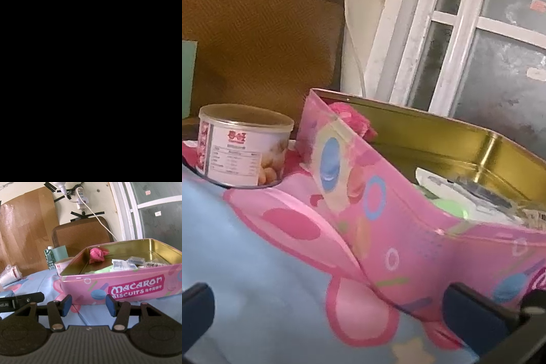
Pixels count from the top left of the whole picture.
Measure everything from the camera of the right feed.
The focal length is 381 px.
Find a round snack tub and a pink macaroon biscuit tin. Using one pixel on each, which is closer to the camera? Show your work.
Round snack tub: at (242, 148), depth ≈ 30.2 cm
Pink macaroon biscuit tin: at (375, 215), depth ≈ 24.1 cm
Compare the depths: 24.1 < 30.2
Answer: pink macaroon biscuit tin
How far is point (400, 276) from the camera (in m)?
0.214
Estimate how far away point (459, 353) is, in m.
0.198
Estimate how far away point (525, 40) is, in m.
0.538
